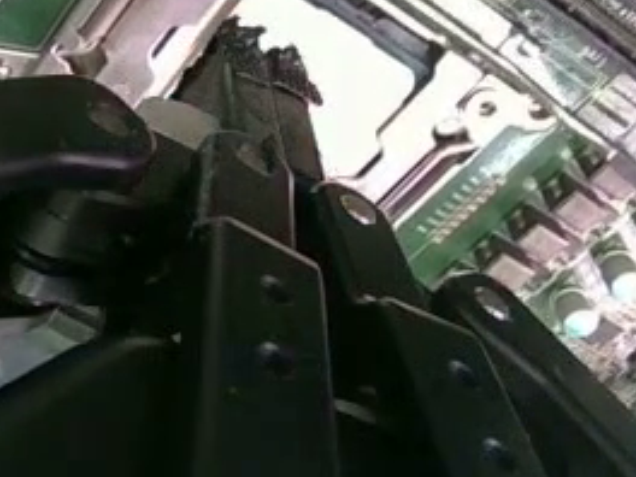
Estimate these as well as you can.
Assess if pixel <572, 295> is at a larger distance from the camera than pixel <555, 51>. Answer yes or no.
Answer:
yes
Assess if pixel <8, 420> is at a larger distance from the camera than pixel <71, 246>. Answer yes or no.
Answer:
no
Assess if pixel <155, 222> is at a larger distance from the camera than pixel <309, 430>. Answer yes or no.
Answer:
yes
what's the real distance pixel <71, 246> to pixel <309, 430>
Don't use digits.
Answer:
forty-one millimetres
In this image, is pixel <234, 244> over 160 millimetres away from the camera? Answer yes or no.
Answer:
no
